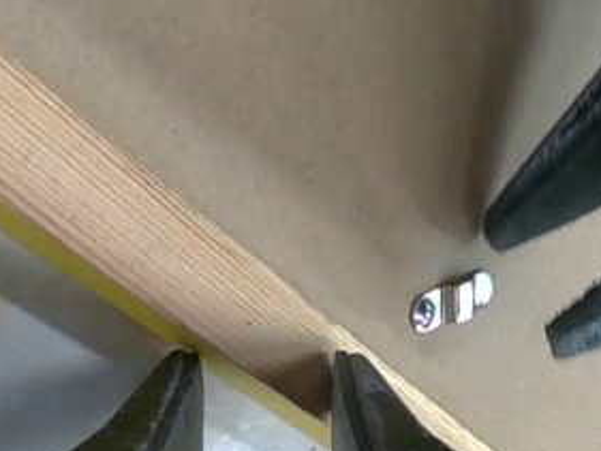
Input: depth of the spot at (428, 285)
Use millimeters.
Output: 178 mm.
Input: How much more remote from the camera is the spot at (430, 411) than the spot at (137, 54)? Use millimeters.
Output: 54 mm.
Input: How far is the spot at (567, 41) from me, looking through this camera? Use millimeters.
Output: 198 mm.
